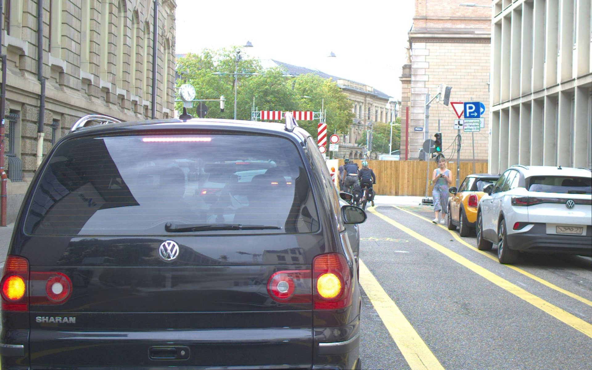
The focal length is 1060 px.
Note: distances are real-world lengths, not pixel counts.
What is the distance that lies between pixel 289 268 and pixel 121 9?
3296cm

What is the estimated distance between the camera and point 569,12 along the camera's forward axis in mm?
34762

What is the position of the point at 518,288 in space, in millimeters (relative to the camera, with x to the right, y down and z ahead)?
(2928, 1387, 13788)

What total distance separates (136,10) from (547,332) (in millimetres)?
31841

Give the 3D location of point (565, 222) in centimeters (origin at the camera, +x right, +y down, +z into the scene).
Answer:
(417, 63, 1624)

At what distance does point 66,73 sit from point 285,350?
24.9 meters

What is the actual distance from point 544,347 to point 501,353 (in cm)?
59

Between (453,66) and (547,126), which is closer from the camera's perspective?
(547,126)

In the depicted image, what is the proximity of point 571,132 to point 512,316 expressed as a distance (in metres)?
23.0

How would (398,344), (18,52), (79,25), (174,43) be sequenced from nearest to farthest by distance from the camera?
(398,344) < (18,52) < (79,25) < (174,43)

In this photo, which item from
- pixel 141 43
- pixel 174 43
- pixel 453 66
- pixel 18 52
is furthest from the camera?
pixel 453 66

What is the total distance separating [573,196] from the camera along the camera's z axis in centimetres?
1634

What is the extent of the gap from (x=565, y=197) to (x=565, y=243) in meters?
0.71

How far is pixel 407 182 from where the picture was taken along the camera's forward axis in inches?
2338

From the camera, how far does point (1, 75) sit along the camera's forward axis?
21.2 metres

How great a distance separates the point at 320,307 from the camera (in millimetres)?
4766

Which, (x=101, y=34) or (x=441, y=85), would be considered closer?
(x=101, y=34)

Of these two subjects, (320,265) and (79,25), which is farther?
(79,25)

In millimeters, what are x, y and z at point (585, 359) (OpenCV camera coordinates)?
(2383, 1447, 8634)

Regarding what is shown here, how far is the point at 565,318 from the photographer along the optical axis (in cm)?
1111

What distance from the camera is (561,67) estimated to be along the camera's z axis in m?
34.9

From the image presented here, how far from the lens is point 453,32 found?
63842mm

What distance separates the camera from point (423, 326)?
10055 millimetres
